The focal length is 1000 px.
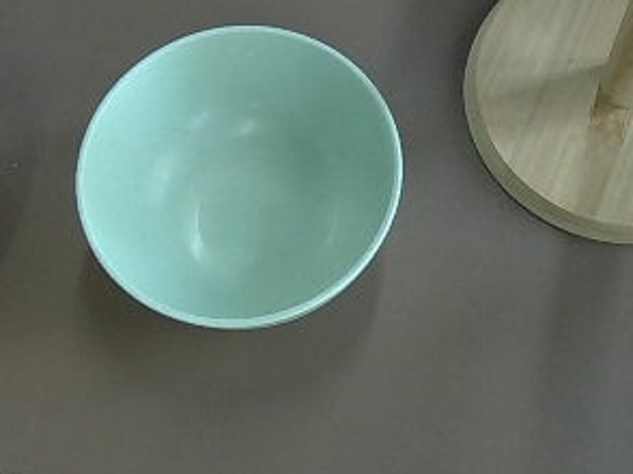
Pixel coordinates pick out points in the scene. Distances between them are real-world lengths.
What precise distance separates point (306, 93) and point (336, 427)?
14.7cm

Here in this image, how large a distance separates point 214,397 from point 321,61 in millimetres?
153

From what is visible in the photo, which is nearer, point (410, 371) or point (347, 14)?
point (410, 371)

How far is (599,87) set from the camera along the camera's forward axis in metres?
0.454

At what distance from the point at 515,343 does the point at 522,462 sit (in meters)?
0.051

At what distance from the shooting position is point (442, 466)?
0.420 meters

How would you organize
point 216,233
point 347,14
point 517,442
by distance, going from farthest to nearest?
point 347,14 → point 216,233 → point 517,442

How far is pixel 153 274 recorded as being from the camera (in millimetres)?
421

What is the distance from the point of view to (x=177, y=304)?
0.404 meters

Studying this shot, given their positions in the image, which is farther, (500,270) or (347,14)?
(347,14)

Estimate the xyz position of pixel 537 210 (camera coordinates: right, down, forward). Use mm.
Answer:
(101, -12, 450)

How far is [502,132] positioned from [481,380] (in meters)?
0.114

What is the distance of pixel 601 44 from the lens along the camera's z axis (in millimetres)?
467

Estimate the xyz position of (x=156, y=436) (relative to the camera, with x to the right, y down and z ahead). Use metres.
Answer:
(-0.069, 0.086, 0.434)

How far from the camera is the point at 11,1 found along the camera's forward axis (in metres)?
0.514

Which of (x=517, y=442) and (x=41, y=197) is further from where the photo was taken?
(x=41, y=197)

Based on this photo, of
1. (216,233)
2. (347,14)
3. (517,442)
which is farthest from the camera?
(347,14)

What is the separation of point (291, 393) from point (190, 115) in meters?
0.132

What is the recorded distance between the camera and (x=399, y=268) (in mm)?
451

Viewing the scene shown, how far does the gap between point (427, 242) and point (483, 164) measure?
0.047 m

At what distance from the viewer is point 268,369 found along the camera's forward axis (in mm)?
440

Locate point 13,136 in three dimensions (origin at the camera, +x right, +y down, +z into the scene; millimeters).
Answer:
(-145, -48, 488)

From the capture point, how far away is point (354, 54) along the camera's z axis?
488 mm
